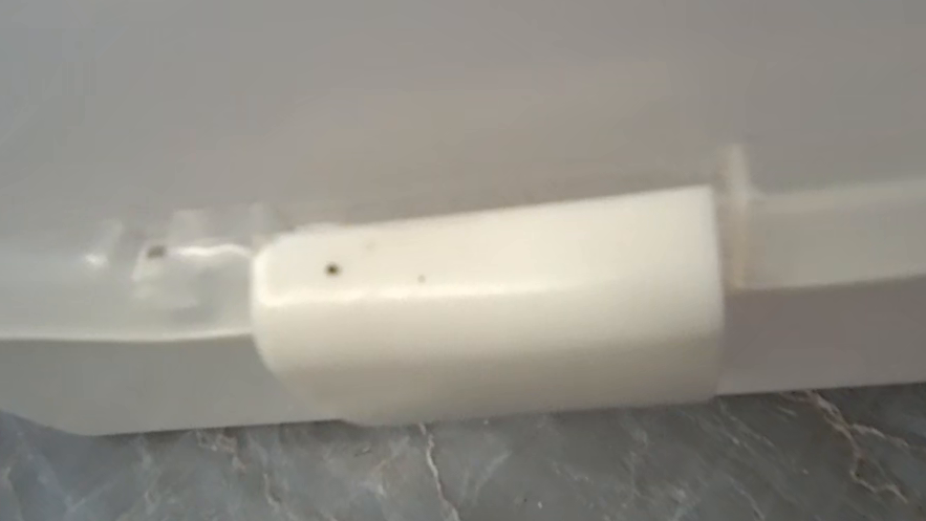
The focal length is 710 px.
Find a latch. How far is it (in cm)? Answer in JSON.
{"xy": [489, 311], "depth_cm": 6.8}
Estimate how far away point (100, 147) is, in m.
0.07
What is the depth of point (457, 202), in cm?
7.3
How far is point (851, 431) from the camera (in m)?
0.14
